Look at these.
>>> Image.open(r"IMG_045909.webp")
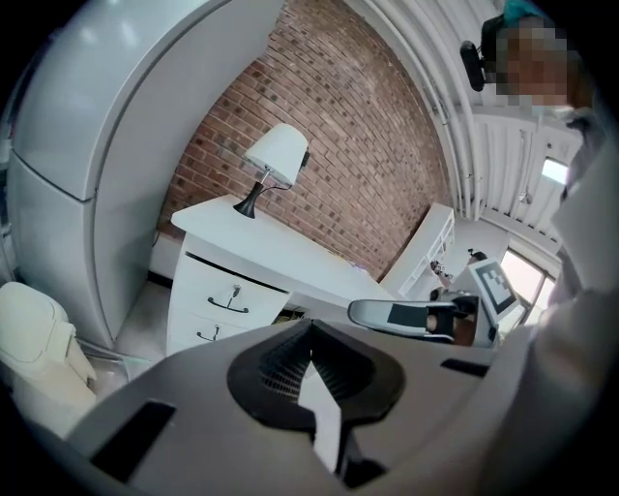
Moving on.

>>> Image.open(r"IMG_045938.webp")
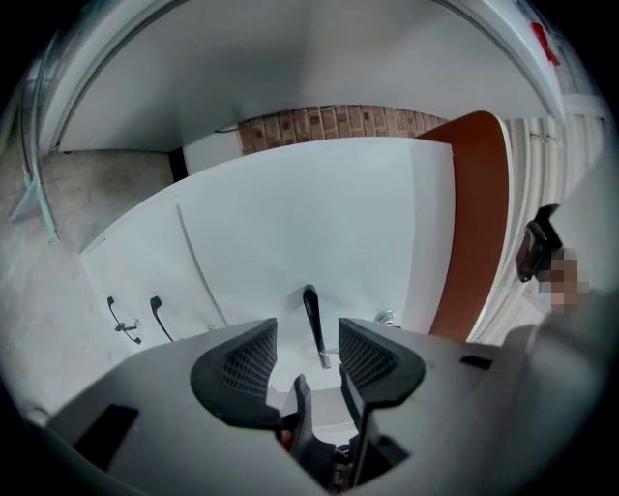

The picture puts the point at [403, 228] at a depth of 0.11 meters.
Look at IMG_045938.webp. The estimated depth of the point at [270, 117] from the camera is 0.49 meters.
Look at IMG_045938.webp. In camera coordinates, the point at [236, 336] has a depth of 0.07 meters.
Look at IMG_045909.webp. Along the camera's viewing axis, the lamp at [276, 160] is 0.43 meters out.
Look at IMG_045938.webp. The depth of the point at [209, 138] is 0.46 meters.
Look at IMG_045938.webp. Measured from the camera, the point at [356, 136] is 0.54 meters away.
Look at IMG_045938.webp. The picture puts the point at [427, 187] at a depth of 0.11 meters.
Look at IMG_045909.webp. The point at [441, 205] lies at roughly 1.41 meters from the camera.
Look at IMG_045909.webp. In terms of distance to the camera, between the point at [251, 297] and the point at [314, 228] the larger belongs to the point at [314, 228].
